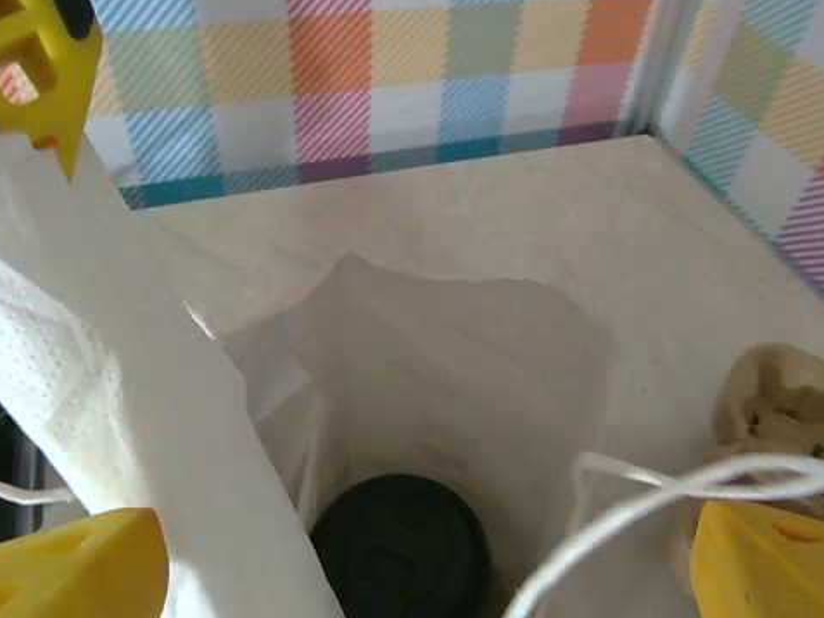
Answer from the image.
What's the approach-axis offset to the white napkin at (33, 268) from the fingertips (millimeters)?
11 millimeters.
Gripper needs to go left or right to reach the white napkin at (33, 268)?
Left.
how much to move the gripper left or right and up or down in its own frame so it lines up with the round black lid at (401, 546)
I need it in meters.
0.010 meters to the left and 0.174 meters down.
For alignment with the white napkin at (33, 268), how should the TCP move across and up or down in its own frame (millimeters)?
51 millimeters to the left and 36 millimeters up.
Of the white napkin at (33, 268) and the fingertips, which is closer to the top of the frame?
The white napkin at (33, 268).
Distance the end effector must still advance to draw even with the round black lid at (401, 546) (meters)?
0.161 meters.
